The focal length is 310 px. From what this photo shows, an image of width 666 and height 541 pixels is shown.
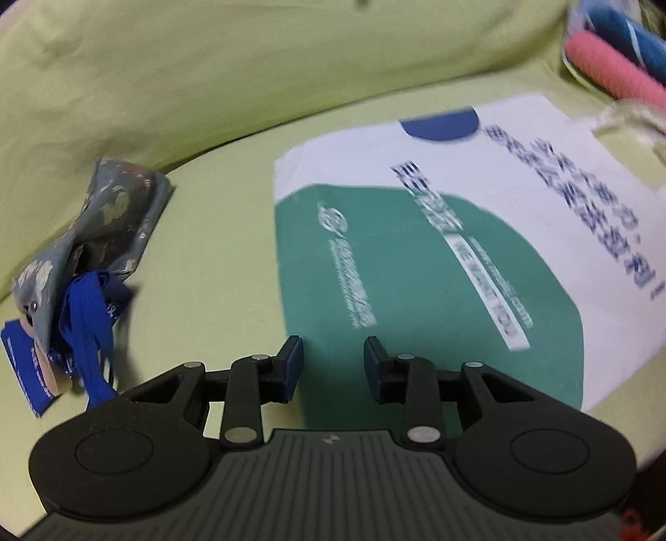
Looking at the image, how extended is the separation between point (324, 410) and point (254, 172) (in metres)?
0.302

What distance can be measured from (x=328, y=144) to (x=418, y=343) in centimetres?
24.5

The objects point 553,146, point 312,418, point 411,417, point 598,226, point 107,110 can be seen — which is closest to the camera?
point 411,417

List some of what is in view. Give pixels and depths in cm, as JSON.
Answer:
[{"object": "shopping bag", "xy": [520, 217], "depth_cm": 20.4}]

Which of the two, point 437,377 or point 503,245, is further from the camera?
point 503,245

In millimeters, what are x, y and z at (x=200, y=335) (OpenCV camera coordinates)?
(-106, 49, 225)

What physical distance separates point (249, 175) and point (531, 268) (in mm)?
321

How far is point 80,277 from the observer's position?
0.760 ft

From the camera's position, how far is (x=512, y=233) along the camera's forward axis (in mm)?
196

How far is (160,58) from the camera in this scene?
0.971ft

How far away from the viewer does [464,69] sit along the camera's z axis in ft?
1.254

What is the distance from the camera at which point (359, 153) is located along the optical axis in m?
0.301

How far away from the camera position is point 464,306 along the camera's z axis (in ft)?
0.557

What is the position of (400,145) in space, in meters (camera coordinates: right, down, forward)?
(0.067, -0.131, 0.298)

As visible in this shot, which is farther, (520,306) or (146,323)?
(146,323)

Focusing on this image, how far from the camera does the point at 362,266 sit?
211 millimetres

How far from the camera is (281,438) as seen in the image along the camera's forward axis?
6.1cm

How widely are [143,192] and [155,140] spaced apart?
0.118 m
